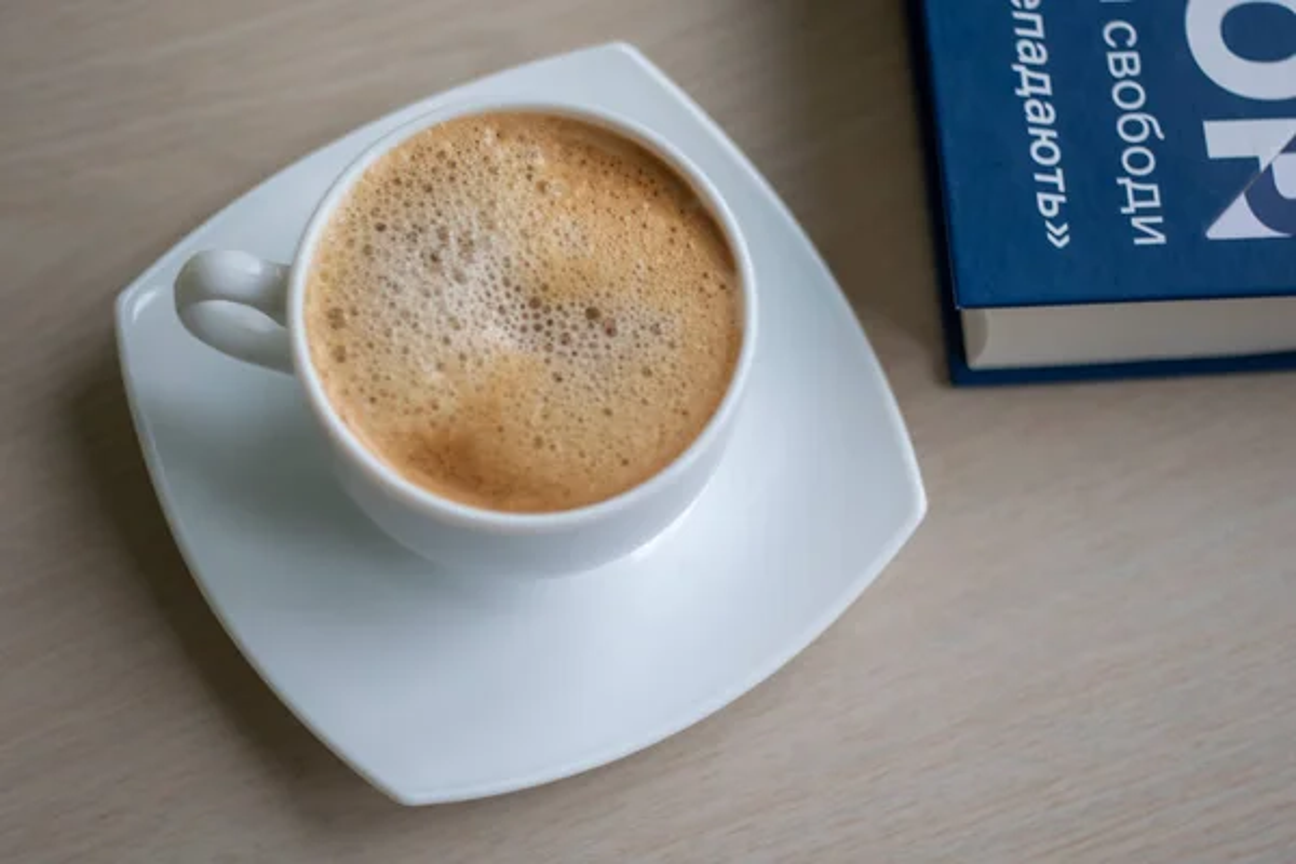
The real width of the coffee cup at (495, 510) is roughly 9 centimeters.
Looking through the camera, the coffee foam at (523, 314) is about 42 centimeters away.
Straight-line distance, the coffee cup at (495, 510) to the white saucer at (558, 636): 5 centimeters.
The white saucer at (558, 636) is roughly 15 centimeters across.
